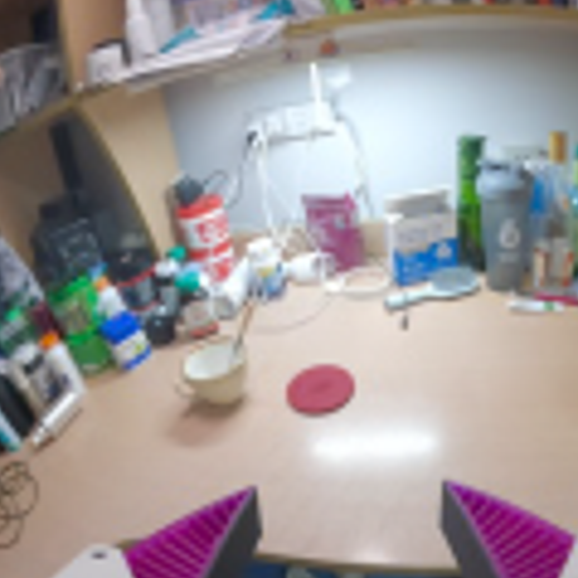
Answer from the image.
distance from the surface at x=221, y=128 to the surface at x=332, y=429 (inches): 30
far object the surface at x=575, y=26 vs the surface at x=323, y=255: surface at x=323, y=255
sensor-to-surface at x=332, y=429 distance (inches): 20
the surface at x=221, y=293 range from camera (inches): 31
nearer of the surface at x=361, y=570 and the surface at x=119, y=245: surface at x=361, y=570
the surface at x=221, y=128 z-depth (inches): 38
dist the surface at x=575, y=26 to the surface at x=361, y=570 (inches): 31
